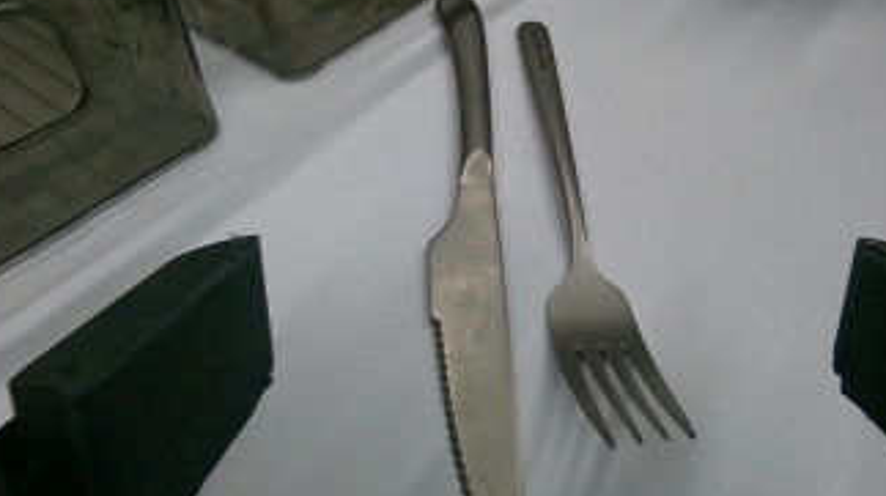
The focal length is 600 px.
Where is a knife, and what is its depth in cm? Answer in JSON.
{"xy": [464, 256], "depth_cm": 17.2}
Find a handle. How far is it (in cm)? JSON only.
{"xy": [533, 34], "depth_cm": 24.8}
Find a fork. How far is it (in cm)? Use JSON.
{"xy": [599, 341], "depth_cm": 15.5}
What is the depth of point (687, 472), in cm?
13.6
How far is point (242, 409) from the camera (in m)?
0.080
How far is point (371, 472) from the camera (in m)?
0.131
